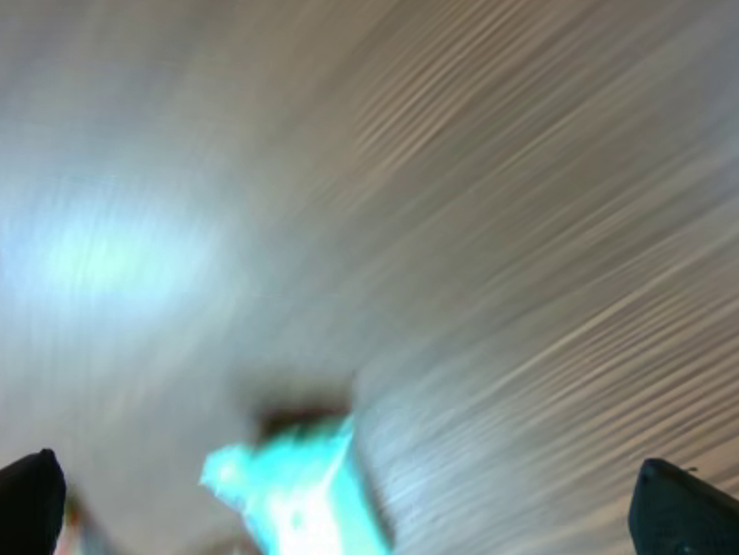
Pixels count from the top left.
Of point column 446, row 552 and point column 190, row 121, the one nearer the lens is point column 190, row 121.
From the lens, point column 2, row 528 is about 78 mm away.
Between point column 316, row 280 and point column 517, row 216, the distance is 104 mm.
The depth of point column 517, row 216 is 281 mm.
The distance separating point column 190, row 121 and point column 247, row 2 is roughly 61 mm.
